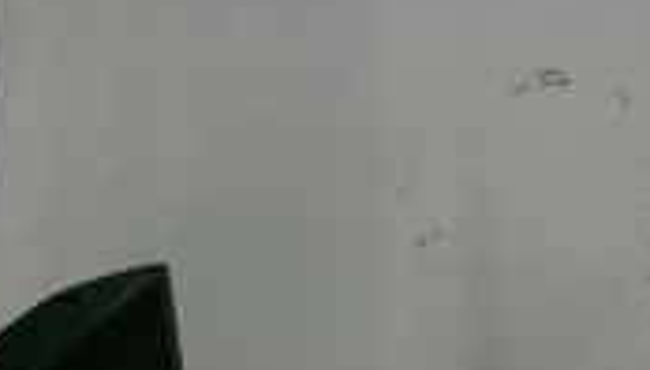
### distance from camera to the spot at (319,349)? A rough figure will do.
approx. 21 centimeters

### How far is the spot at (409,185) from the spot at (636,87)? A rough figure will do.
approx. 7 centimeters

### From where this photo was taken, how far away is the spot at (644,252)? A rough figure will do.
approx. 20 centimeters

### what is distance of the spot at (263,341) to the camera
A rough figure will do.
approx. 22 centimeters

